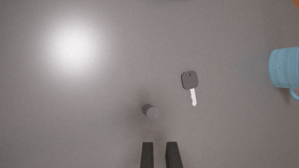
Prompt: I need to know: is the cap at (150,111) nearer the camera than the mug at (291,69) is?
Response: Yep.

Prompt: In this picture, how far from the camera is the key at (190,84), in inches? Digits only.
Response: 8.4

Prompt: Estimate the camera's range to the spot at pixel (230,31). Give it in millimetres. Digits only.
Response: 234

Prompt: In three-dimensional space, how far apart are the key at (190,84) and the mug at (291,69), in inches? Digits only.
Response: 7.8

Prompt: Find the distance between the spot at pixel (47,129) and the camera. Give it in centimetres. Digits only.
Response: 16.9

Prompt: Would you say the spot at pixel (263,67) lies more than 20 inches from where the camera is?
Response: Nope.

